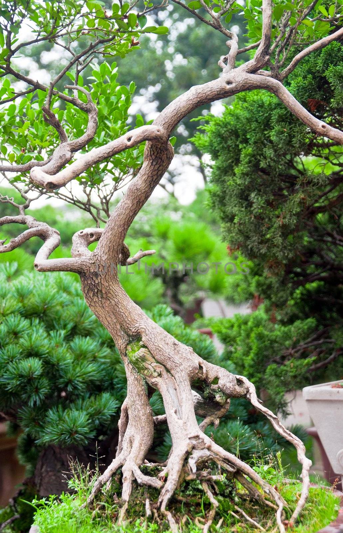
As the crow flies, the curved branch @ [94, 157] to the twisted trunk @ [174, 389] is 45 cm.
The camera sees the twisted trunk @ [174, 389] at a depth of 129 cm.
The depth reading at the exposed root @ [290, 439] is 122 cm.
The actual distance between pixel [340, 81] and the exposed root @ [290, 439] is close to 80 cm.
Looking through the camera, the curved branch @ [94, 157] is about 114 cm away.
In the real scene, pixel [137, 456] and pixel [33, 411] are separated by 47 cm, point to point.
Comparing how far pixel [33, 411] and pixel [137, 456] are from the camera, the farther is pixel [33, 411].
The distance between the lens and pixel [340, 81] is 154 cm.
